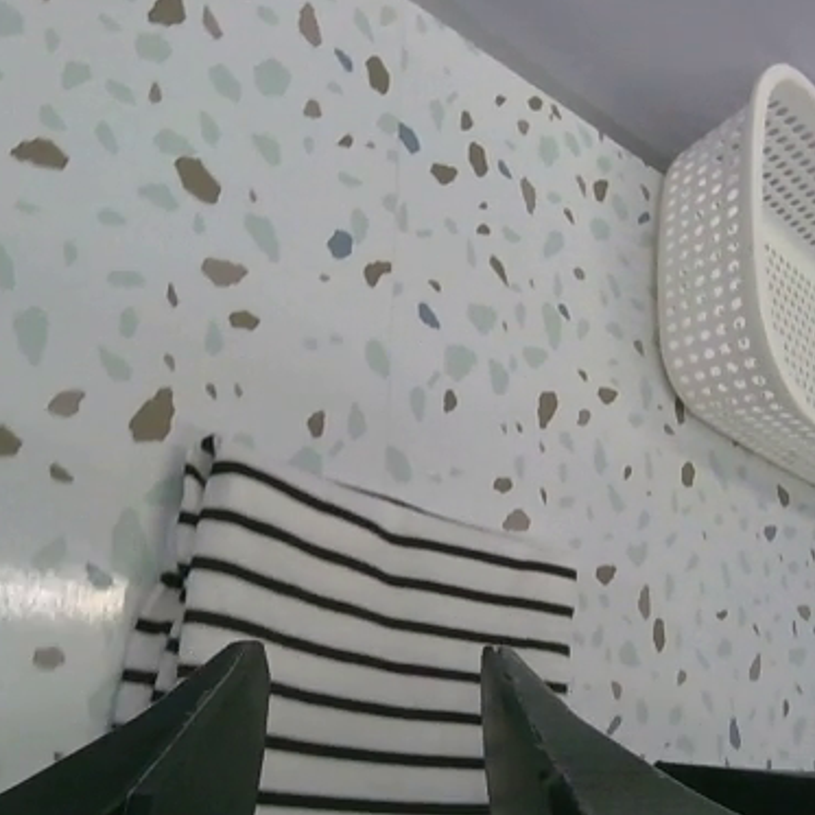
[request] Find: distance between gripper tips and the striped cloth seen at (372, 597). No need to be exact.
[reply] roughly 22 centimeters
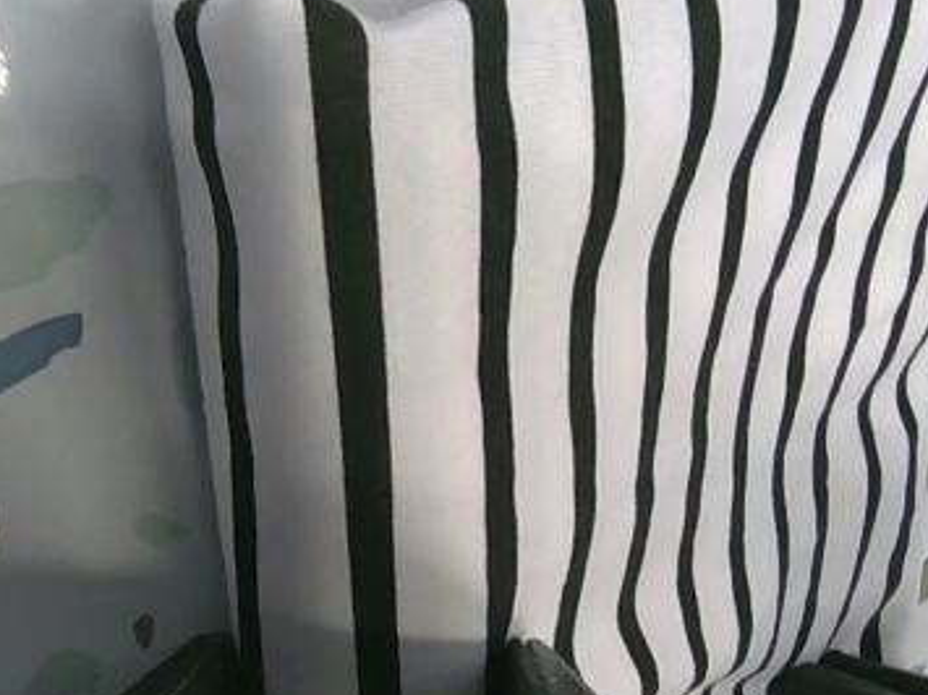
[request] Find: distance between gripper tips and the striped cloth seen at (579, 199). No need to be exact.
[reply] roughly 7 centimeters
